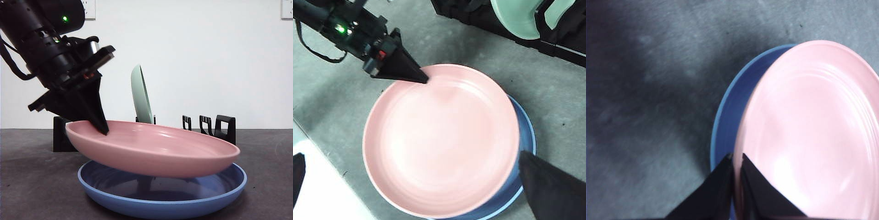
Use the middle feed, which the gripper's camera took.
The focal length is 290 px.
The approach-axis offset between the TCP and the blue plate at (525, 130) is 22.1 centimeters.
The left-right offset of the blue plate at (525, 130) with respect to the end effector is 14.4 centimeters right.
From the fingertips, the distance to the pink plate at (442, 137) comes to 26.5 centimeters.
